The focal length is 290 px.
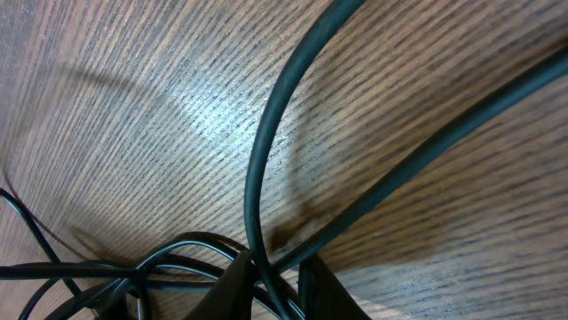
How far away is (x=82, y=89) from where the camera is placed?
105 millimetres

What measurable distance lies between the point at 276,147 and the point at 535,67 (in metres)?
0.060

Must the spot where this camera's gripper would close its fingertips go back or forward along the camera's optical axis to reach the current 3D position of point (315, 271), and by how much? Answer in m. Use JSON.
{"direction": "back", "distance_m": 0.018}

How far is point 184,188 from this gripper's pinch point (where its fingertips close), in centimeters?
4.4

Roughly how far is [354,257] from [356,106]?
0.154 feet

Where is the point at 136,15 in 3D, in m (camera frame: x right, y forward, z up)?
(-0.043, 0.084, 0.042)

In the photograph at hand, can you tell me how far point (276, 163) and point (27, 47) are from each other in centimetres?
10.5

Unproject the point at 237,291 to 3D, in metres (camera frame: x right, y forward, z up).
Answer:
(-0.010, 0.066, -0.030)

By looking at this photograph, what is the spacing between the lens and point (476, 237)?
7.2 centimetres

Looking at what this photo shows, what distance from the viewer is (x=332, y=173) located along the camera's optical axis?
0.080 m

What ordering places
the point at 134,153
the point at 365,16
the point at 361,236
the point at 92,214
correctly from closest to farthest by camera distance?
the point at 365,16 < the point at 361,236 < the point at 134,153 < the point at 92,214

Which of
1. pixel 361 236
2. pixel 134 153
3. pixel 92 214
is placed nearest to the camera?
pixel 361 236

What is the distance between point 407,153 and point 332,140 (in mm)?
19

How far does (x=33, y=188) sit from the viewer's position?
14.7 cm

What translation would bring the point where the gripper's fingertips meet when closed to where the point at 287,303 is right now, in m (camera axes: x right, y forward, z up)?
(0.002, 0.004, -0.015)

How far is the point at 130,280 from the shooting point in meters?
0.135

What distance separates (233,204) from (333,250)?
3.6cm

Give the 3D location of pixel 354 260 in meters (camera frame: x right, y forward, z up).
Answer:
(0.023, 0.089, -0.031)

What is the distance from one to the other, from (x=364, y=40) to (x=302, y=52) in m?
0.014

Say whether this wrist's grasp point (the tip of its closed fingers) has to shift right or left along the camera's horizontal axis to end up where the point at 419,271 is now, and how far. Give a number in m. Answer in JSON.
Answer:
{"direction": "right", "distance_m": 0.040}

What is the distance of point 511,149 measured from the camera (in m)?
0.062

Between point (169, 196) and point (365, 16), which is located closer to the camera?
point (365, 16)

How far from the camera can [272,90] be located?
7.5 cm

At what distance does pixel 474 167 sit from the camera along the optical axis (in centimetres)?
6.6

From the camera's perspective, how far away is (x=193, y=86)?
0.086 m

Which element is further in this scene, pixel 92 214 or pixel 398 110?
pixel 92 214

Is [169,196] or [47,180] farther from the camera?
[47,180]
